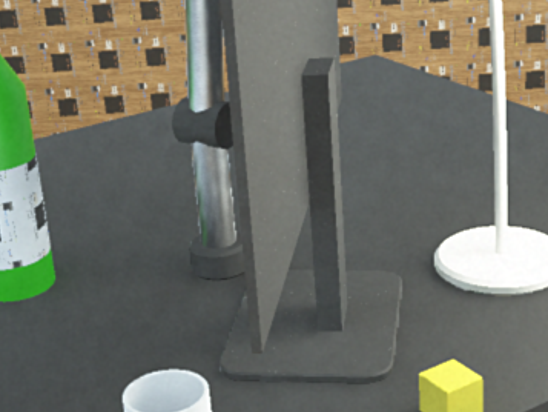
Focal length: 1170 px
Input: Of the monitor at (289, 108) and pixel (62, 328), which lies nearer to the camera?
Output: monitor at (289, 108)
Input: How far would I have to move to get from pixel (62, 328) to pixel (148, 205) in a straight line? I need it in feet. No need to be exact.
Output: 1
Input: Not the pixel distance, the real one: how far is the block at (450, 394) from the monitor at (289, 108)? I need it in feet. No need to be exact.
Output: 1
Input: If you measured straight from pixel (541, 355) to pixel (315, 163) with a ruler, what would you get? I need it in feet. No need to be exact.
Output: 1
